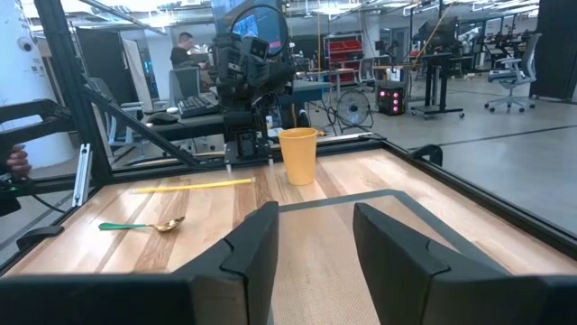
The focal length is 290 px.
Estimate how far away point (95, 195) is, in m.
0.640
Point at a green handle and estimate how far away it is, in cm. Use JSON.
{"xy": [119, 227], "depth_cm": 49.9}
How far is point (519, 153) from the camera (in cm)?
289.7
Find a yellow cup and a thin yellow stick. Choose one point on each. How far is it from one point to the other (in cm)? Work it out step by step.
Yellow cup: at (297, 156), depth ~ 58.0 cm
Thin yellow stick: at (194, 184), depth ~ 65.7 cm
Offset across the image ~ 23.9 cm
Depth offset = 65.7 - 58.0 = 7.7 cm
Straight-line distance = sqrt(offset across the image**2 + depth offset**2) = sqrt(23.9**2 + 7.7**2) = 25.1 cm
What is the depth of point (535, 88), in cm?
477.9
